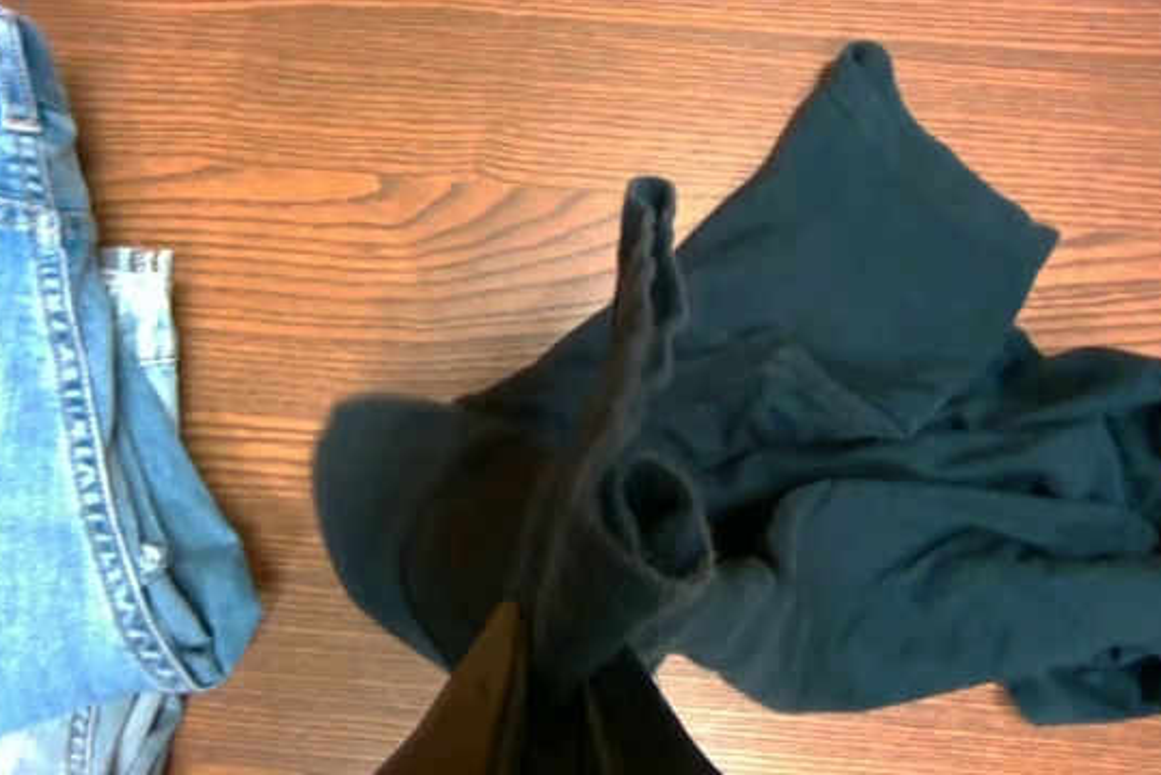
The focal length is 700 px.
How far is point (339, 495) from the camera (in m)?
0.315
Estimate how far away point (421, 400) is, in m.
0.335
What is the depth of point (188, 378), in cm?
33.3
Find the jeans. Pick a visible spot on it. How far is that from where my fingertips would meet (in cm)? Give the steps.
Where the fingertips would meet: at (549, 636), depth ~ 9.5 cm
Jeans: at (63, 599), depth ~ 25.4 cm
Ahead = object depth - fingertip depth = 25.4 - 9.5 = 15.9 cm
Right of the fingertips ~ -18.0 cm
Down from the fingertips ~ 4.3 cm
Distance = sqrt(ahead**2 + right**2 + down**2) = sqrt(15.9**2 + (-18.0)**2 + 4.3**2) = 24.4 cm
